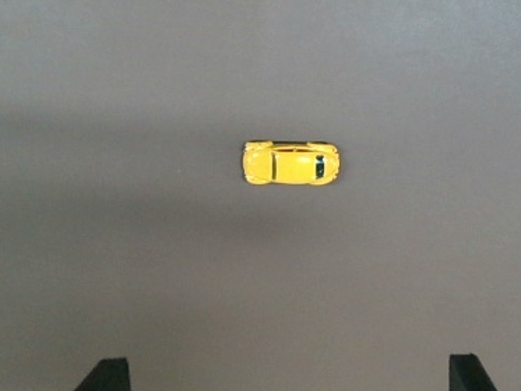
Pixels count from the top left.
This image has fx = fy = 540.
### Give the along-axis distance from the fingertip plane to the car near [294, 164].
Around 0.421 metres forward.

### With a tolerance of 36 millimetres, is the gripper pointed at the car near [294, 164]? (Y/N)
Y

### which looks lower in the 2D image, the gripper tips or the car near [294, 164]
The gripper tips are lower in the 2D image.

